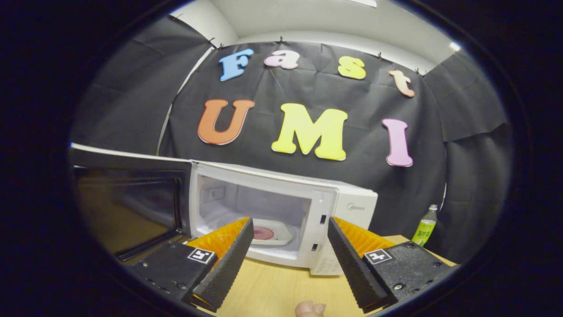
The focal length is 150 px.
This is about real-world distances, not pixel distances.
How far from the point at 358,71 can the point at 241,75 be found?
75.1 centimetres

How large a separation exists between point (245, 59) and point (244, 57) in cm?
2.9

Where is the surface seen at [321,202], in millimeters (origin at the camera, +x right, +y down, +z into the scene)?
(75, 93, 259)

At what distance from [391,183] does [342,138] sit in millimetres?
365

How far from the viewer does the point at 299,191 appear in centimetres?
26.6

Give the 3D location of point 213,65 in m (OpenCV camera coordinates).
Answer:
(-0.490, -0.750, 0.772)

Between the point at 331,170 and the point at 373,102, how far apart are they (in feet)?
1.701

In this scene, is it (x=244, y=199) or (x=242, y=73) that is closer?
(x=244, y=199)

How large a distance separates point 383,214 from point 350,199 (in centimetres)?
55.0

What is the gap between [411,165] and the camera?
0.554 meters

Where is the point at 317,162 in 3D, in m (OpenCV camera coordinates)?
(0.164, 0.022, 0.659)

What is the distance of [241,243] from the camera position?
4.06 inches

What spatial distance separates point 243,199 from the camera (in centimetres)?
56.3

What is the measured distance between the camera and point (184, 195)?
0.286 metres

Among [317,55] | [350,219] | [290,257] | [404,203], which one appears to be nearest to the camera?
[350,219]

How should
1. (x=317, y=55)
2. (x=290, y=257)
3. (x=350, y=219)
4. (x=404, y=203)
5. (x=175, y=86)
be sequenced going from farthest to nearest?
1. (x=317, y=55)
2. (x=175, y=86)
3. (x=404, y=203)
4. (x=290, y=257)
5. (x=350, y=219)

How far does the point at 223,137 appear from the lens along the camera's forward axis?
69.4cm

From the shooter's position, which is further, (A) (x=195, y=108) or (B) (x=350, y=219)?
(A) (x=195, y=108)

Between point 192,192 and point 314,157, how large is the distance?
52.3 cm

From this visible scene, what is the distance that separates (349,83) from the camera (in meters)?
0.714

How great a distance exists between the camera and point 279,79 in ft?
2.476

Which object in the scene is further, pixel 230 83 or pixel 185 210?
pixel 230 83

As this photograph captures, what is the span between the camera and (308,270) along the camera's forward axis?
0.262m
